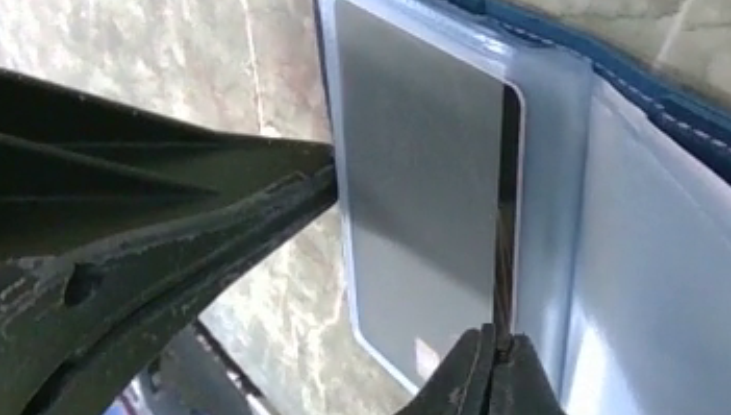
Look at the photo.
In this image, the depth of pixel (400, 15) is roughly 0.167 m.
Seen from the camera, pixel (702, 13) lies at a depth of 0.119 m.
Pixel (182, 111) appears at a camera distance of 0.322 m.
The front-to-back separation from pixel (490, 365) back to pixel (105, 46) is 0.250 m.
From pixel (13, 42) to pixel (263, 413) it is 0.264 m.
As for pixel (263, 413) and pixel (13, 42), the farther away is pixel (13, 42).
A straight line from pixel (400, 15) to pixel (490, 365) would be 0.073 m long.
